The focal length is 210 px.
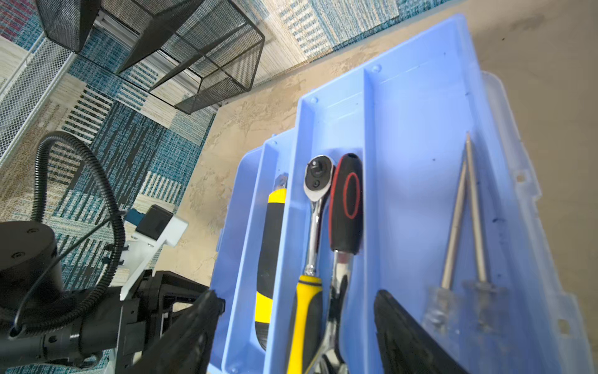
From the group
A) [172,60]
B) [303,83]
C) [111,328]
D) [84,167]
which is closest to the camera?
[111,328]

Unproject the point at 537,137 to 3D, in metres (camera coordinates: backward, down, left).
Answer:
(-0.180, -0.038, -0.207)

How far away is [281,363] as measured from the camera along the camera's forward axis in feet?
0.501

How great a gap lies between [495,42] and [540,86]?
0.074m

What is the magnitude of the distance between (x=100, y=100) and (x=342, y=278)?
767 millimetres

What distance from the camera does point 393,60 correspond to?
18.3 cm

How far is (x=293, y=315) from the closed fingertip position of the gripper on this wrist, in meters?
0.086

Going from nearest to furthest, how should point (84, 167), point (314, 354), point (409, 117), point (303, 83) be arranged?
point (314, 354) < point (409, 117) < point (303, 83) < point (84, 167)

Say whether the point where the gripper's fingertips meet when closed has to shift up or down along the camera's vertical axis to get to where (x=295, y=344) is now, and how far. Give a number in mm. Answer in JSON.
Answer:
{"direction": "down", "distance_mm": 58}

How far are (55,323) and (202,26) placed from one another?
561 mm

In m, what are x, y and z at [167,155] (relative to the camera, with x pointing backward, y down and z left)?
(-0.702, -0.093, 0.428)

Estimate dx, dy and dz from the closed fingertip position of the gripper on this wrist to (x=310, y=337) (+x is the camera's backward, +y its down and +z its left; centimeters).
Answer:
(-5.8, 5.3, -1.1)

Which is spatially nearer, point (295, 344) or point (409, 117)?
point (295, 344)

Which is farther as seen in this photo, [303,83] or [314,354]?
[303,83]

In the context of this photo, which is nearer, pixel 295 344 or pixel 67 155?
pixel 295 344

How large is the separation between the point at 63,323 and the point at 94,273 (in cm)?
54.3

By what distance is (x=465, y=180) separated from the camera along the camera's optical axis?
0.442ft

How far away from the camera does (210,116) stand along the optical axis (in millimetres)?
797

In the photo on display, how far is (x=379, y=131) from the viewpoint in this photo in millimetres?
187

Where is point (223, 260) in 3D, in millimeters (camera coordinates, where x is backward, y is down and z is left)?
(-286, 96, 98)

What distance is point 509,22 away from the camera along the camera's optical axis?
0.754ft

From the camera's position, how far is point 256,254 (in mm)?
250

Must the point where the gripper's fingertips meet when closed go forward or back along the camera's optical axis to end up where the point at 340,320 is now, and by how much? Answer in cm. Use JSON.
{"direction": "forward", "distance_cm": 5.6}

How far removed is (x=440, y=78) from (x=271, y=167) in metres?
0.198

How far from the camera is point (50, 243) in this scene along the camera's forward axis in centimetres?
18.1

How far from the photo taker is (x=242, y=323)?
0.225 m

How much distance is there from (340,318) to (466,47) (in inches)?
7.64
